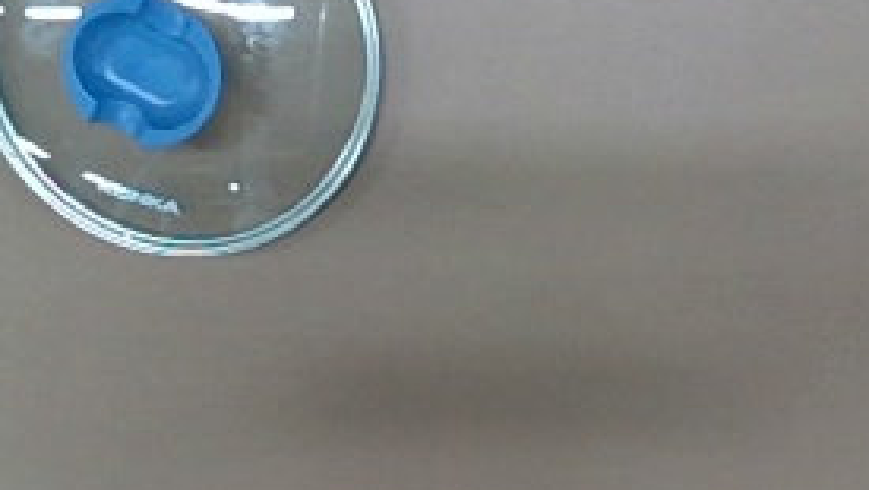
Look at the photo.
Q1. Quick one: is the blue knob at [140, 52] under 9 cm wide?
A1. Yes

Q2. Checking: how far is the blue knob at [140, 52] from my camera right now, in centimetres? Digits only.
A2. 46.7

